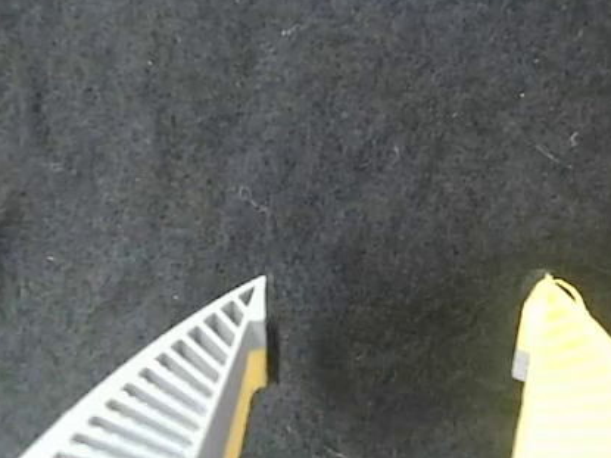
Operator: Depth to the surface at (298, 44), please.
A) 3 in
B) 6 in
Robot: B
Operator: How far away does the surface at (22, 255) sit from the point where this was shot?
A) 3 in
B) 6 in
Robot: B
Operator: I need to know which is nearer the camera, the surface at (364, 214) or the surface at (576, 358).
A) the surface at (576, 358)
B) the surface at (364, 214)
Robot: A
Operator: i need the depth for the surface at (30, 395)
[inches] A rough figure will do.
Robot: 6 in
